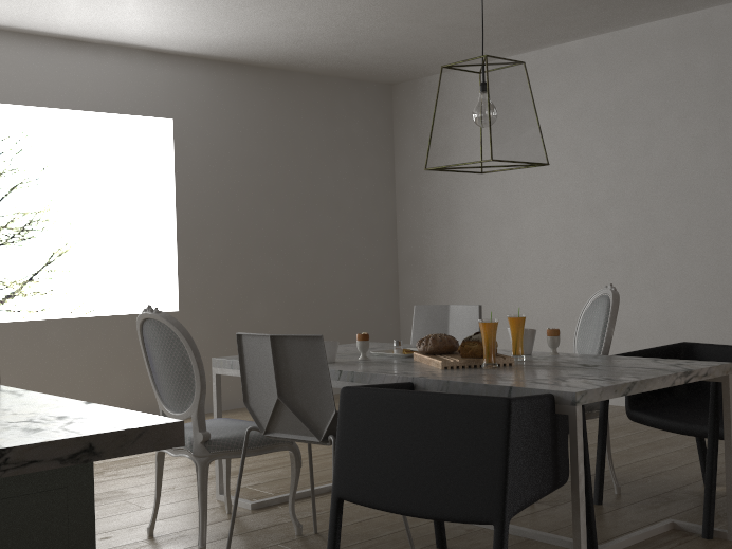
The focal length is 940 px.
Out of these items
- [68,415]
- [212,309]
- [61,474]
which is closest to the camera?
[61,474]

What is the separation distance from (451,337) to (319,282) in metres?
3.56

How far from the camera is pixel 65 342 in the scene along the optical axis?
18.3 feet

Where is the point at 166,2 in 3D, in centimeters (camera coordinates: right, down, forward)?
(-106, -144, 493)

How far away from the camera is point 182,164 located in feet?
20.1

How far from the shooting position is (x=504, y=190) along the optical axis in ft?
21.8

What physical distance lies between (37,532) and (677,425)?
2.69m

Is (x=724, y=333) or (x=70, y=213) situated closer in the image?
(x=724, y=333)

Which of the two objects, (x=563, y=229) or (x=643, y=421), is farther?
(x=563, y=229)

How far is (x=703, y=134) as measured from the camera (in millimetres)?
5530

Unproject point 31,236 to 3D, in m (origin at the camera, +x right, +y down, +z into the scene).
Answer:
(-2.11, -0.24, 5.86)

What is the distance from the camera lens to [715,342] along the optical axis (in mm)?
5522

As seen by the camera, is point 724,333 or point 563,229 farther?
point 563,229

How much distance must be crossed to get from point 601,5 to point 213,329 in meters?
3.17

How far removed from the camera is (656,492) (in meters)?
3.78

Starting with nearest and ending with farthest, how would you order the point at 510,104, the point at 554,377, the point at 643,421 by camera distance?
the point at 554,377, the point at 510,104, the point at 643,421

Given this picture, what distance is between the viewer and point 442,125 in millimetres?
7056

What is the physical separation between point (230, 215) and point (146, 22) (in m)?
1.53

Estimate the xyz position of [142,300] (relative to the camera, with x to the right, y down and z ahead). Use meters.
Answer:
(-1.53, 0.18, 6.38)

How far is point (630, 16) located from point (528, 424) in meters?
3.85

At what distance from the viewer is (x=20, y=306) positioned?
5809 mm

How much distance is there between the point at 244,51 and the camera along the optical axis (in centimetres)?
610

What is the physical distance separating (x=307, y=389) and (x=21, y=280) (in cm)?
357
